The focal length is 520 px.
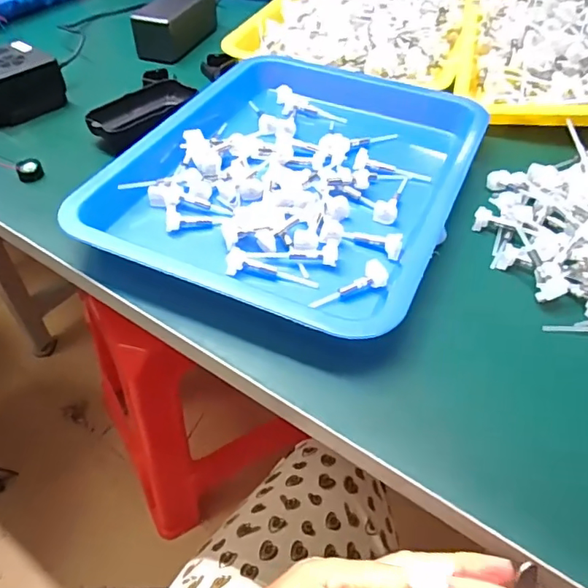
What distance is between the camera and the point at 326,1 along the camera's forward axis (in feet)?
2.05

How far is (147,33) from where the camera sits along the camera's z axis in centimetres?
60.6

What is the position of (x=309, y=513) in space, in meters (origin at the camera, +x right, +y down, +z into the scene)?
(0.015, 0.210, 0.501)

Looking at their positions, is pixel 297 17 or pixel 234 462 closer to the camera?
pixel 297 17

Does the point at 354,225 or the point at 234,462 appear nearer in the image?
the point at 354,225

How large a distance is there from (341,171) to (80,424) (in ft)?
2.98

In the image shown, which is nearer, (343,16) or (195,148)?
(195,148)

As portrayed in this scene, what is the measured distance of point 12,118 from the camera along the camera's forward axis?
0.51 meters

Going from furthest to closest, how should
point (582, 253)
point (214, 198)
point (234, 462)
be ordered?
point (234, 462) > point (214, 198) > point (582, 253)

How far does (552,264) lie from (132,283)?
299 millimetres

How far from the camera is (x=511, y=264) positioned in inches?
15.27

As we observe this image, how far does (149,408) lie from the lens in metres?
0.71

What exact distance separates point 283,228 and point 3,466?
3.088ft

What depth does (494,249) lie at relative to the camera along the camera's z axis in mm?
404

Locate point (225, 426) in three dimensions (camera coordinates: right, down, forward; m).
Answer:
(-0.144, 0.279, 1.102)

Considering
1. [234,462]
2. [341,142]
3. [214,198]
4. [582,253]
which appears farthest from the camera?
[234,462]

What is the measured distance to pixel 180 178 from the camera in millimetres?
433

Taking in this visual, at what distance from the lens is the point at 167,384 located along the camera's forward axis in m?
0.69

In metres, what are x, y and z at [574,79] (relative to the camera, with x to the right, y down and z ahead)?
(0.280, -0.214, 0.521)

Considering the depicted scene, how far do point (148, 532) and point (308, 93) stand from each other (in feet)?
2.84

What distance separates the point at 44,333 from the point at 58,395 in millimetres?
169

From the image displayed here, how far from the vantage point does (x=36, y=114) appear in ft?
1.75

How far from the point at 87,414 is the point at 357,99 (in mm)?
896
